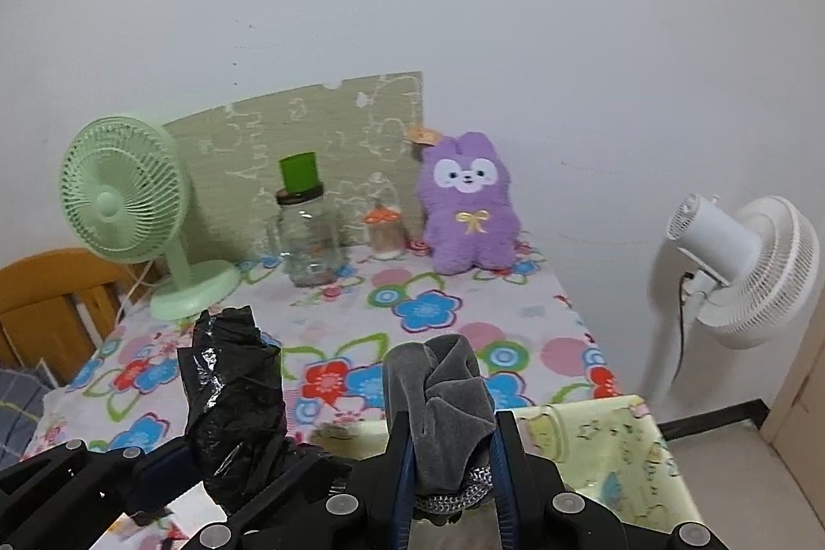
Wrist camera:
the purple plush bunny near (472, 227) physical width ... 0.121 m.
est. distance the purple plush bunny near (472, 227) to the green desk fan near (124, 188) ... 0.474 m.
the purple plush bunny near (472, 227) camera depth ... 0.554 m.
